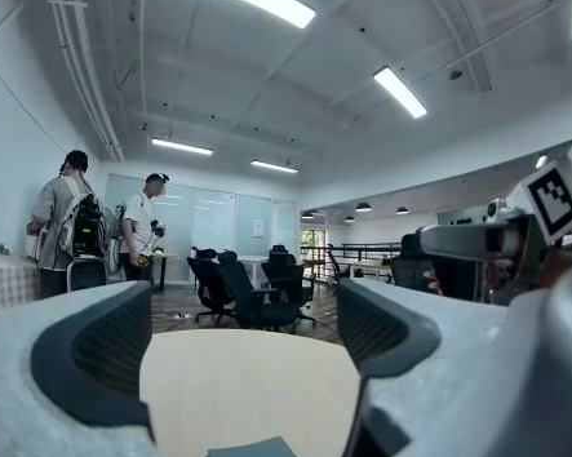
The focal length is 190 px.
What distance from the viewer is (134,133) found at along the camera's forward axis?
10.863ft

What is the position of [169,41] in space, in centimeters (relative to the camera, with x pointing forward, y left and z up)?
(155.9, 149.0, 248.6)

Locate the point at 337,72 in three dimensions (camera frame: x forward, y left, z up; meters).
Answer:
(2.468, -0.921, 2.374)

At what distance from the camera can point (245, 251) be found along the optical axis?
508.3 cm

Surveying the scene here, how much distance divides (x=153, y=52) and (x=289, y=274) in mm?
3505

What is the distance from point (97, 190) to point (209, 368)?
4456mm

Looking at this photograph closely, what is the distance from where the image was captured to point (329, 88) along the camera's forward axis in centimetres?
282.7

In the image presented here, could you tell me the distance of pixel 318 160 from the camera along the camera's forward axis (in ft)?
17.97

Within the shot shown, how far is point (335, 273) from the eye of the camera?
4368 mm

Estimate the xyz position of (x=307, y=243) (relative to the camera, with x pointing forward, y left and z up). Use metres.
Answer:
(5.796, -0.639, -0.436)

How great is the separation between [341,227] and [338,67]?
4.30 meters

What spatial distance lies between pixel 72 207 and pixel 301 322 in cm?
288.5

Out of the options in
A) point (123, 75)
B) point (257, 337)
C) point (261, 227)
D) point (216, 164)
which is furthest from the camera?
point (261, 227)

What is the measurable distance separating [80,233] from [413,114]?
382.1 cm

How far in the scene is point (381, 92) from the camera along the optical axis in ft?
9.36

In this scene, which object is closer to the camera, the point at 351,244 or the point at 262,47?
the point at 262,47

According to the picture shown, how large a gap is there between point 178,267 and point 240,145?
3382 mm

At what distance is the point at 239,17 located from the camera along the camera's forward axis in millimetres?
1452

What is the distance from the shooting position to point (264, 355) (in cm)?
66.8

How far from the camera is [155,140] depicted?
271.7 cm

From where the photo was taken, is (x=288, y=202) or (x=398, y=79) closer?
(x=398, y=79)

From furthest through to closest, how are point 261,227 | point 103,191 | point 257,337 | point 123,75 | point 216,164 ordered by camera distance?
1. point 261,227
2. point 216,164
3. point 103,191
4. point 123,75
5. point 257,337

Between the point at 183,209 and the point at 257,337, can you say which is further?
the point at 183,209
